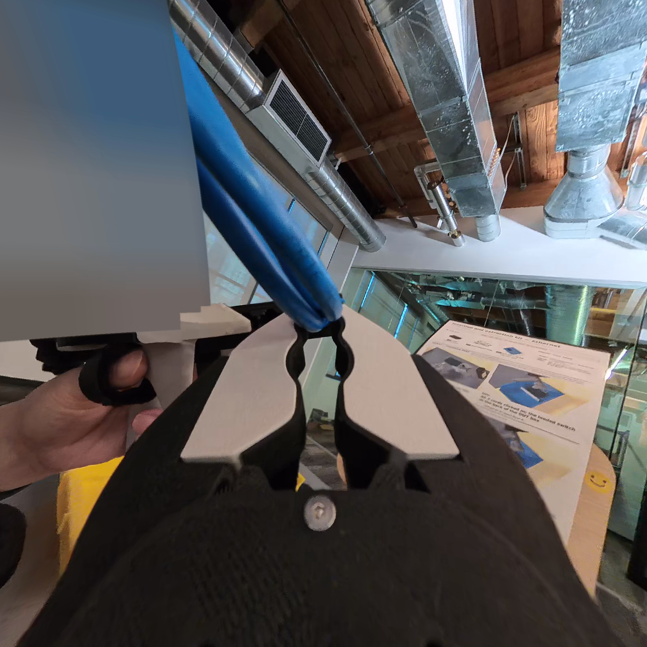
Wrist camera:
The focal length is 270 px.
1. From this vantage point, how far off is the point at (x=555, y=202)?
2.18 m
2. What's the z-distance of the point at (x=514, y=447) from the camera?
0.39 m
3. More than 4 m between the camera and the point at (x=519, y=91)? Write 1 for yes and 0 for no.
0
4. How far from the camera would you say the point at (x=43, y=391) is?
0.16 m
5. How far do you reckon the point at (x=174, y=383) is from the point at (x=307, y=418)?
3.96 m
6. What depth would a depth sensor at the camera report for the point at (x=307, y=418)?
3.88 m
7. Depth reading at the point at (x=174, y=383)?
0.14 m
